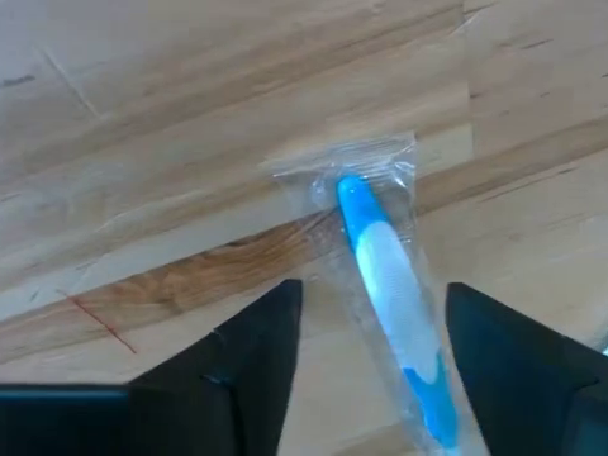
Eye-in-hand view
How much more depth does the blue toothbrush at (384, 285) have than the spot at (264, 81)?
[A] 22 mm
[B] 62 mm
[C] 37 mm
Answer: A
